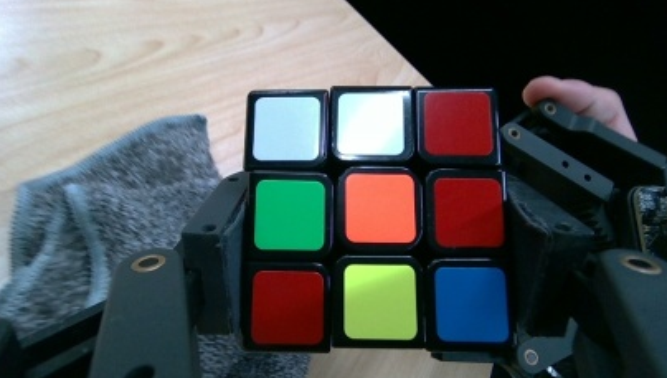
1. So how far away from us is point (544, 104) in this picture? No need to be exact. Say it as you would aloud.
Fifteen centimetres
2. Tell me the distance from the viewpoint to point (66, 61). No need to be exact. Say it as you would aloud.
Twenty-two centimetres
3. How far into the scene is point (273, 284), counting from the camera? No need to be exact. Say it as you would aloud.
Nine centimetres
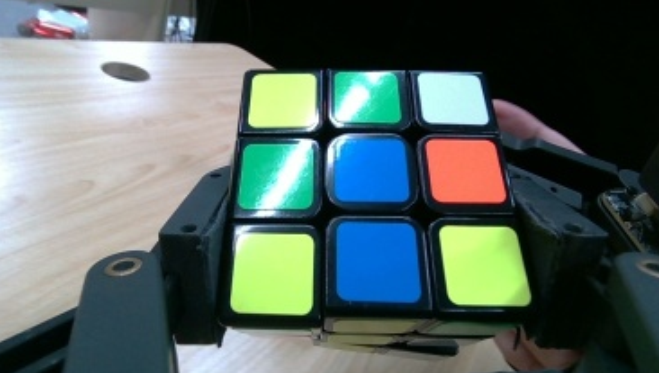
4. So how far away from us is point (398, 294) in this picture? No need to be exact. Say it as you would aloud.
Eight centimetres
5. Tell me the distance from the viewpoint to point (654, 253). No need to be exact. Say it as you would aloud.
Fourteen centimetres
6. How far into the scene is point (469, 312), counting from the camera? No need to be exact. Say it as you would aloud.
Seven centimetres
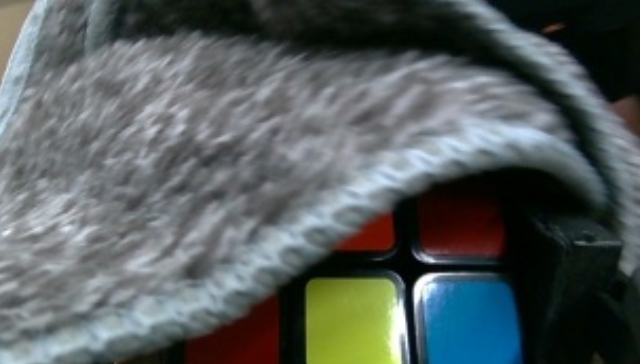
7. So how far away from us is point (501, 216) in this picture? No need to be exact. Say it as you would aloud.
Nine centimetres
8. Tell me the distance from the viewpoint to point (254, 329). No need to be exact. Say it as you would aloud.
Nine centimetres
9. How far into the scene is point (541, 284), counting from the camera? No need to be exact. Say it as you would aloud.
Eight centimetres
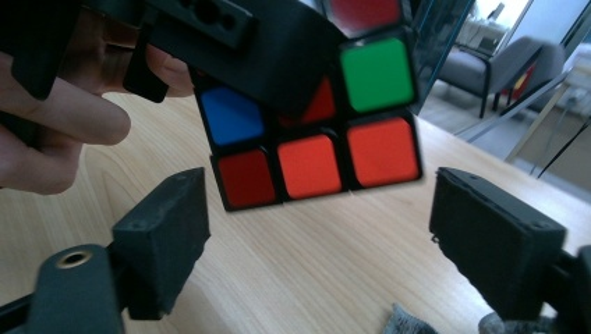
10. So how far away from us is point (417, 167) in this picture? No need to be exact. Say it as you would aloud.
Six centimetres
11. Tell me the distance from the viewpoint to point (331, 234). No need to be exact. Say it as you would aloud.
Twenty-four centimetres
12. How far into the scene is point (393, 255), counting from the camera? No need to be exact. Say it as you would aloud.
Twenty-four centimetres
